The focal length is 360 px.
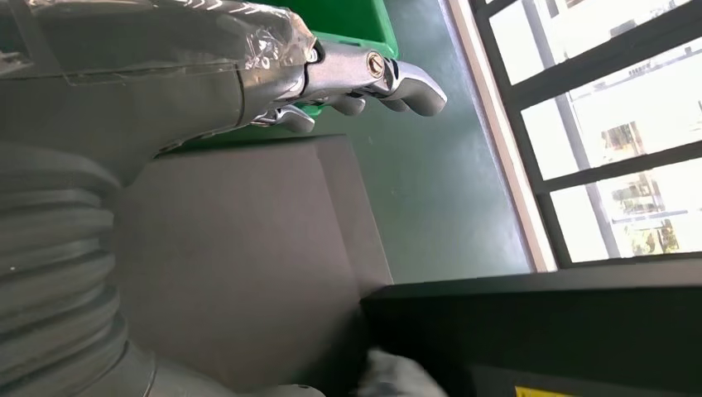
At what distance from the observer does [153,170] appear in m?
0.207

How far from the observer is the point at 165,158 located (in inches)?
8.43

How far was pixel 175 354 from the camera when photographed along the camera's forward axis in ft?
0.631

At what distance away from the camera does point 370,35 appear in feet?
0.924

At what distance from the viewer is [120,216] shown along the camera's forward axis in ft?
0.621
